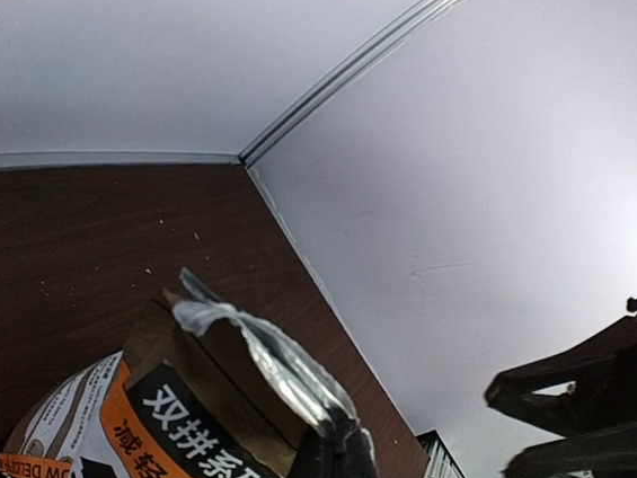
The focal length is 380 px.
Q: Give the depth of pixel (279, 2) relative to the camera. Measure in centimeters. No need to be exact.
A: Somewhere near 43 cm.
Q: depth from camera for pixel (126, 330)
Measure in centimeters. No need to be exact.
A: The depth is 36 cm.
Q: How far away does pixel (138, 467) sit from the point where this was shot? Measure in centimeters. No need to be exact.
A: 10 cm from the camera.
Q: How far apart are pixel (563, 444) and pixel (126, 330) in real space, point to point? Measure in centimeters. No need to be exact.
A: I get 39 cm.
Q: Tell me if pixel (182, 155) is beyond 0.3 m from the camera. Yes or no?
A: Yes.
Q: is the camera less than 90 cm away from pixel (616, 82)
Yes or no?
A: Yes.
